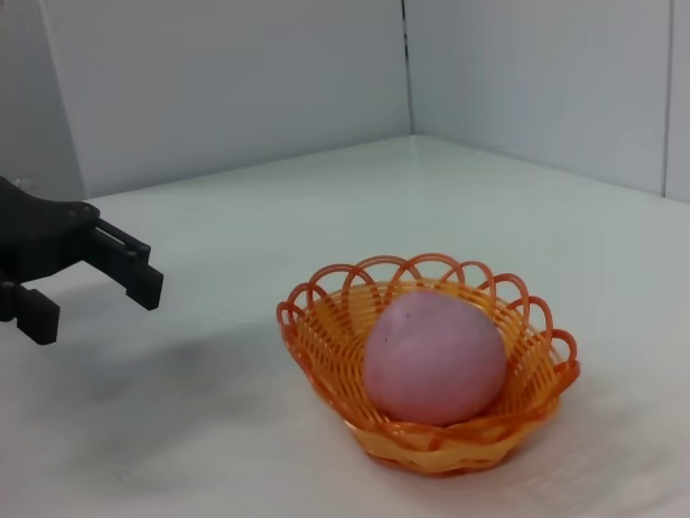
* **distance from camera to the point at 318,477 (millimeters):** 346
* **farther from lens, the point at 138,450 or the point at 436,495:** point at 138,450
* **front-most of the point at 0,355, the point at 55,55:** point at 0,355
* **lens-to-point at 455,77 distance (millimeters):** 921
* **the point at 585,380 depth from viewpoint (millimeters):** 398
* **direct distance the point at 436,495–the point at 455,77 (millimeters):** 678
